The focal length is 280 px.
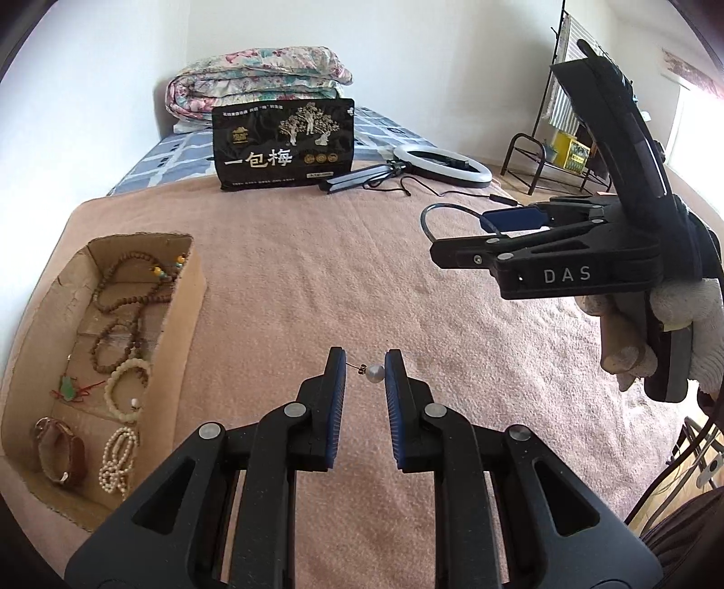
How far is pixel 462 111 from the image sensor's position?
161.2cm

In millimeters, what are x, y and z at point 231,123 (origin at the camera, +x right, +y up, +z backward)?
(-208, 255, -352)

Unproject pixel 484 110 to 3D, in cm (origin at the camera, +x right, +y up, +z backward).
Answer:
(90.2, 129.9, -163.0)

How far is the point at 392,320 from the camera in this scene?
263mm

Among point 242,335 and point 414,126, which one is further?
point 414,126

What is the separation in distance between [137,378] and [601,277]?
0.310m

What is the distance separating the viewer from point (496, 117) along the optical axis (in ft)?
5.541

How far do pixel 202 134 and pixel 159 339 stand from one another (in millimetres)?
957

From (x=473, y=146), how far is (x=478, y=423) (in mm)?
2168

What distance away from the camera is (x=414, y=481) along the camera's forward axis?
157 mm

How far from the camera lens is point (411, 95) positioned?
1449 millimetres

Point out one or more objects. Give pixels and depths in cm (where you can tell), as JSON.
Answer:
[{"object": "brown watch", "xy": [56, 449]}, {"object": "pearl earring", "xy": [373, 374], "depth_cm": 14.0}, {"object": "open cardboard box", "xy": [181, 317], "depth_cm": 18.6}]

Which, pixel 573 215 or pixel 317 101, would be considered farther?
pixel 317 101

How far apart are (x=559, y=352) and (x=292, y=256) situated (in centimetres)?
33.1

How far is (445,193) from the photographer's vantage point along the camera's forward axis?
511mm

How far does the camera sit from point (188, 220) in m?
0.349

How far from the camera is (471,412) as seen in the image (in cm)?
20.0

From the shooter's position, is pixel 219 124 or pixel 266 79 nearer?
pixel 219 124
